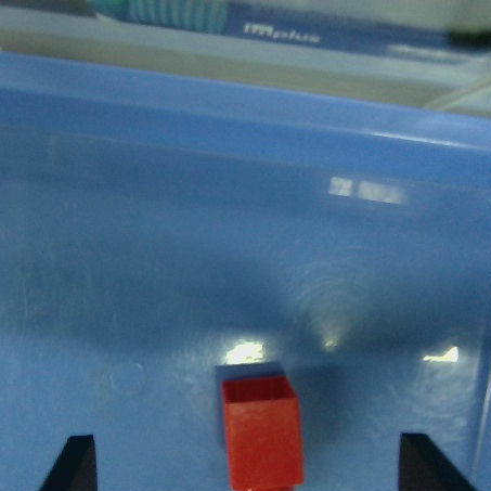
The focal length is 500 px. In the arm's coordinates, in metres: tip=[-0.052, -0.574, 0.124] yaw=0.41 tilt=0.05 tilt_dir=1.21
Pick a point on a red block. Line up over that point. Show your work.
Red block: pixel (262, 406)
Going straight down, the gripper lands at: (234, 382)
Error right in the image ≈ 0.011 m
Error up in the image ≈ -0.006 m
Image right, in the arm's axes = (cos(yaw), sin(yaw)) = (cos(0.41), sin(0.41)) = (0.917, 0.399)
Image up, in the arm's axes = (-sin(yaw), cos(yaw)) = (-0.399, 0.917)
Move = error right × image right + error up × image up = 0.011 × (0.917, 0.399) + (-0.006) × (-0.399, 0.917) = (0.012, -0.001) m
Target = tip + move = (-0.052, -0.574) + (0.012, -0.001) = (-0.040, -0.575) m
Distance to move = √(0.012² + (-0.001)²) = 0.012 m
Already lined up (within 0.02 m)? 0.012 < 0.02, so yes
